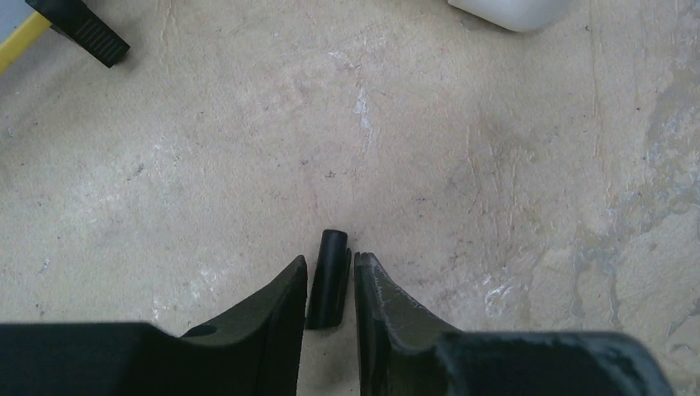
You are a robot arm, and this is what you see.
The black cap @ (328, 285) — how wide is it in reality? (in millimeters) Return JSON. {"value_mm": 15}
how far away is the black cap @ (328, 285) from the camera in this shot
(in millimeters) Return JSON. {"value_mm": 148}
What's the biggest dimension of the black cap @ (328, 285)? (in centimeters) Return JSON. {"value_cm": 4}
